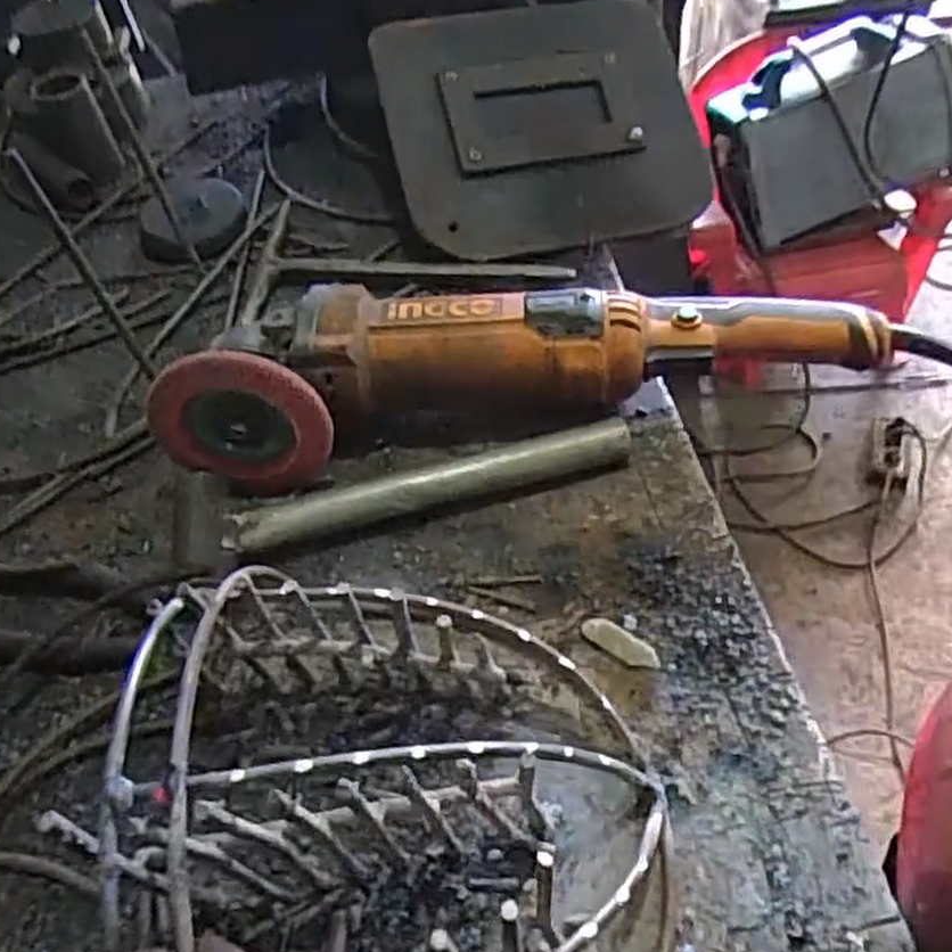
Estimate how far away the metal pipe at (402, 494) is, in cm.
47.4
